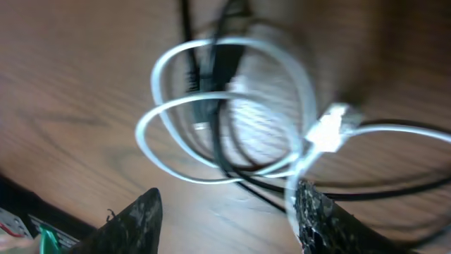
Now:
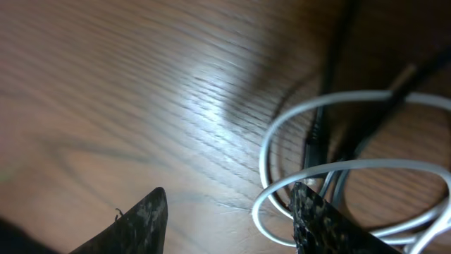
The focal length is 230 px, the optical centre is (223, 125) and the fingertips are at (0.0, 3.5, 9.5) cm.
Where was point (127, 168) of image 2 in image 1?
[83, 131]
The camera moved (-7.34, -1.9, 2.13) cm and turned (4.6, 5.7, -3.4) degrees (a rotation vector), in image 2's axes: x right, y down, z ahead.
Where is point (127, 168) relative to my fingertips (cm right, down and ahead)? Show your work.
Match in image 1: (83, 131)
Lens distortion: small
With the camera's turn undone = (83, 131) rotated by (-4.6, -5.7, 3.4) degrees = (48, 141)
Disparity in x = 48 − 127 = -79 px
Pixels from centre = 48 − 223 = -175 px
Depth = (focal length × move right − pixels from centre × move ahead) / disparity = (230 × (-7.34) − (-175) × 2.13) / (-79) = (-1688.2 − (-372.75)) / (-79) = -1315.45 / (-79) = 16.7 cm
Right of the camera = (x − centre x) × depth / focal length = (127 − 223) × 16.7 / 230 = -7.0 cm
Down from the camera = (y − centre y) × depth / focal length = (168 − 125) × 16.7 / 230 = 3.1 cm
Offset = (right, down, depth) − fingertips = (-7.0, 3.1, 16.7) − (0.0, 3.5, 9.5) = (-7.0, -0.4, 7.2) cm
Between the fingers? no
